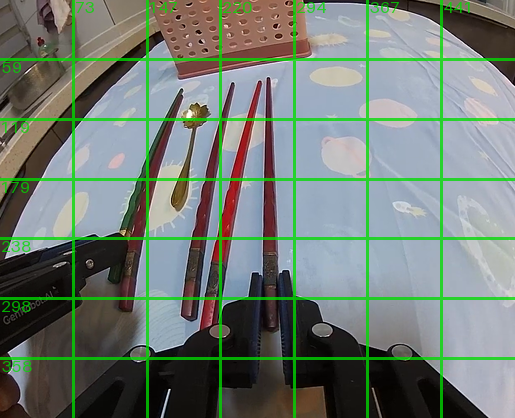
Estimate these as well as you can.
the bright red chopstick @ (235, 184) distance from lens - 167 millimetres
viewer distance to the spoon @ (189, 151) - 205 millimetres
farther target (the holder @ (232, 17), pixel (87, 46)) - Pixel (87, 46)
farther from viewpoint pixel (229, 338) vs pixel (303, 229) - Pixel (303, 229)
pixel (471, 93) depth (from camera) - 182 millimetres
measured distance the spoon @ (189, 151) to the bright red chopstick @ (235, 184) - 65 millimetres
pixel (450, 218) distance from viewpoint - 119 millimetres
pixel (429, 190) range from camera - 133 millimetres
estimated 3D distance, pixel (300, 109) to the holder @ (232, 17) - 159 millimetres
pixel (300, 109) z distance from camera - 205 millimetres
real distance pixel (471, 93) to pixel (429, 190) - 174 millimetres
